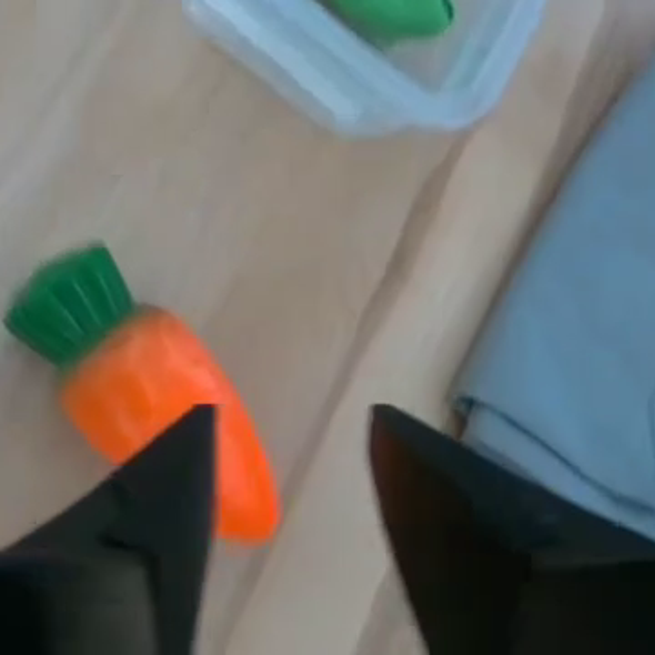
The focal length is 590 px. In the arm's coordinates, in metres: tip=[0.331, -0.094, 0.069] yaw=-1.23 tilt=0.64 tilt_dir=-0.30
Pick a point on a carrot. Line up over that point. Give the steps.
Carrot: at (133, 361)
Where the gripper would land: (171, 432)
Offset right in the image ≈ -0.019 m
Offset up in the image ≈ 0.018 m
Image right, in the arm's axes = (cos(yaw), sin(yaw)) = (cos(-1.23), sin(-1.23)) = (0.334, -0.942)
Image up, in the arm's axes = (-sin(yaw), cos(yaw)) = (0.942, 0.334)
Move = offset right · image right + offset up · image up = -0.019 · (0.334, -0.942) + 0.018 · (0.942, 0.334) = (0.011, 0.024) m
New position = tip + move = (0.331, -0.094) + (0.011, 0.024) = (0.342, -0.070) m
Length of the move = √(0.011² + 0.024²) = 0.026 m
Lined up to begin with (within 0.02 m)? 0.026 ≥ 0.02, so no
